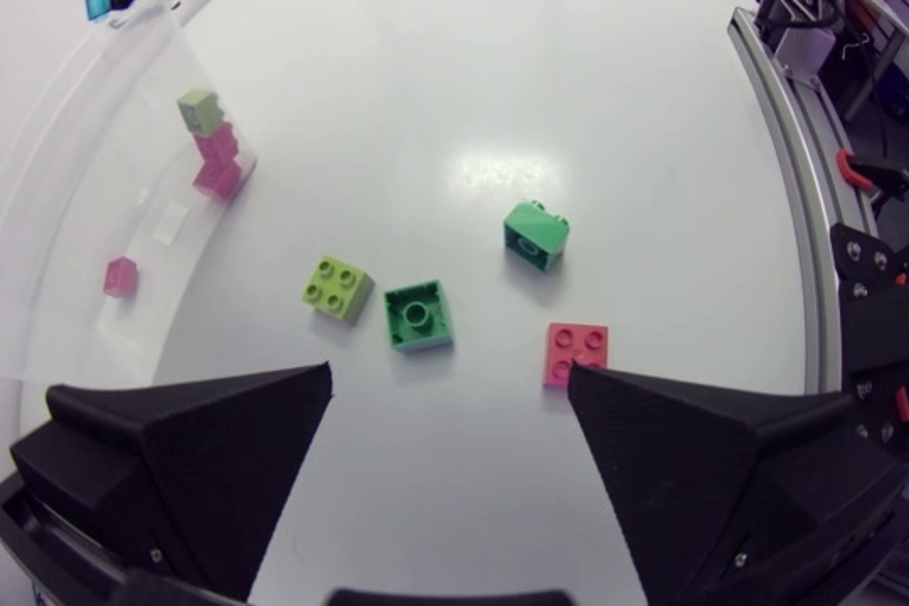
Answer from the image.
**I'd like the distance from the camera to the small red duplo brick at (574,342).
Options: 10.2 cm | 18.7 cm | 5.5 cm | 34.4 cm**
18.7 cm

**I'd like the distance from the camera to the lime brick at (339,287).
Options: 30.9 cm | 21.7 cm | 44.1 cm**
21.7 cm

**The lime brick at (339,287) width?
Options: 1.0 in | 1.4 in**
1.4 in

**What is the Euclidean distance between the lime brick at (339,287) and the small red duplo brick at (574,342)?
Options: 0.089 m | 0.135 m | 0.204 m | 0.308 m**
0.135 m

